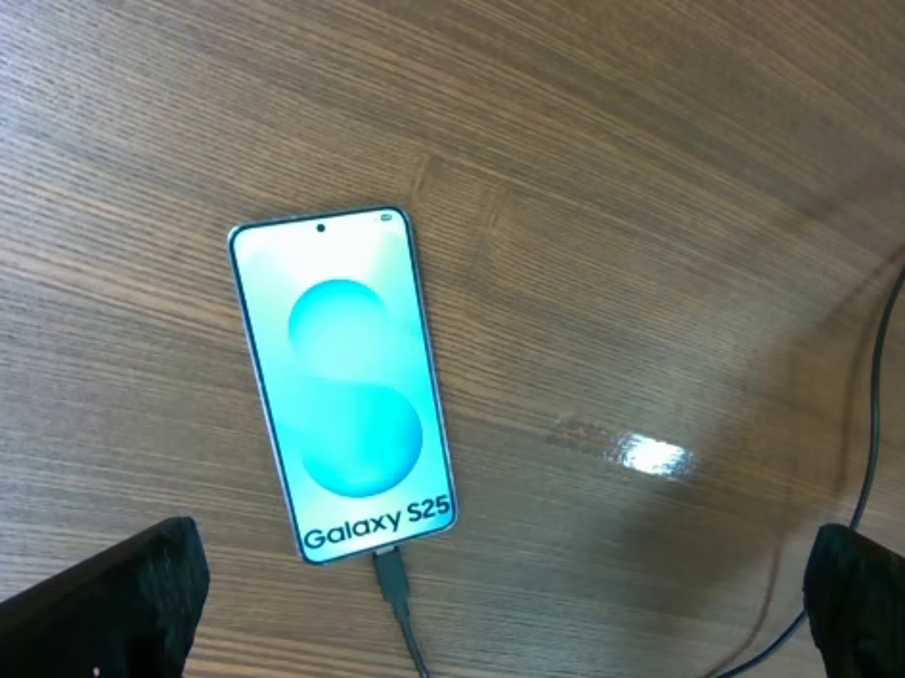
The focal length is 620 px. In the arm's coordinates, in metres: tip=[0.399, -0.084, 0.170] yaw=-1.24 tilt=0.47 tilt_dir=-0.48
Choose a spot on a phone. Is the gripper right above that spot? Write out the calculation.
Phone: pixel (328, 267)
Spot straight below the gripper: (369, 358)
Gap right in the image ≈ -0.015 m
Gap up in the image ≈ 0.038 m
Image right, in the arm's axes = (cos(yaw), sin(yaw)) = (cos(-1.24), sin(-1.24)) = (0.325, -0.946)
Image up, in the arm's axes = (-sin(yaw), cos(yaw)) = (0.946, 0.325)
Move = gap right × image right + gap up × image up = -0.015 × (0.325, -0.946) + 0.038 × (0.946, 0.325) = (0.031, 0.027) m
Target = tip + move = (0.399, -0.084) + (0.031, 0.027) = (0.430, -0.057) m
Distance to move = √(0.031² + 0.027²) = 0.041 m
Lined up (within 0.02 m)? 0.041 ≥ 0.02, so no
